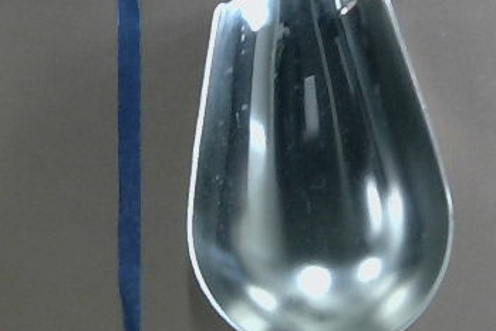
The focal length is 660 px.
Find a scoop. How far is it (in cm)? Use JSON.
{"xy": [321, 198], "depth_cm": 26.7}
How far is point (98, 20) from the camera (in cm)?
28.4
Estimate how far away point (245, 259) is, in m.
0.264
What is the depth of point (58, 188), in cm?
28.4
